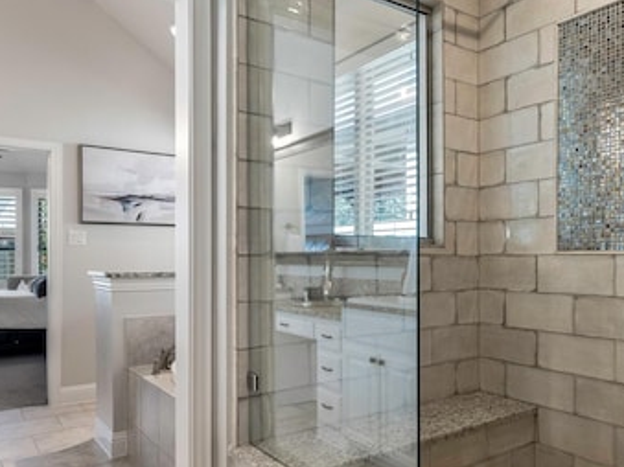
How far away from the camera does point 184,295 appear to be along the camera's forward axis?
1843mm

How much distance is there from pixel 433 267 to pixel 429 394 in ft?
1.95

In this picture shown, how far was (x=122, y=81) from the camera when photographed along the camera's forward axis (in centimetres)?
467

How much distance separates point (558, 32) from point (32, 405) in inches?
180

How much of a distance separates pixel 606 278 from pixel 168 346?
2624 mm

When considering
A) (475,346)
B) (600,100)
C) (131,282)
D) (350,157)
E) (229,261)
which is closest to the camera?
(350,157)

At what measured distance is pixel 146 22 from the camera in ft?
14.4

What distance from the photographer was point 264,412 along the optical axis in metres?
1.79

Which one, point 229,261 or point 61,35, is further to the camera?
point 61,35

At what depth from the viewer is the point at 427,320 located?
2451 mm

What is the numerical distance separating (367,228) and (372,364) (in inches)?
14.5

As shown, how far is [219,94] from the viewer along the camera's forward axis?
1.84 meters

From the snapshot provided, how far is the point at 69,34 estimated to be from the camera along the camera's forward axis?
438 centimetres

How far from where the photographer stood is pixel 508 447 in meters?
2.27

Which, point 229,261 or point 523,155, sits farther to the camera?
point 523,155

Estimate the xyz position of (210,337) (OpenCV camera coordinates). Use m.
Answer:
(-0.36, 0.37, 1.85)

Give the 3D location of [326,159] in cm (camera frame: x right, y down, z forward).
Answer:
(4, -23, 157)

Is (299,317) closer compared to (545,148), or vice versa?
(299,317)

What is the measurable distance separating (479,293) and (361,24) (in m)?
1.59

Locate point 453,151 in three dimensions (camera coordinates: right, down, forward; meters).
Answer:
(0.70, -0.40, 2.55)

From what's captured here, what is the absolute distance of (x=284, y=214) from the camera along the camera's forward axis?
1735 millimetres

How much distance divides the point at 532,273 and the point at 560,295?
0.52ft

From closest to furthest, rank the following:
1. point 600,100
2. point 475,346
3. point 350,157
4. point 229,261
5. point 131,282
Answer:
point 350,157
point 229,261
point 600,100
point 475,346
point 131,282
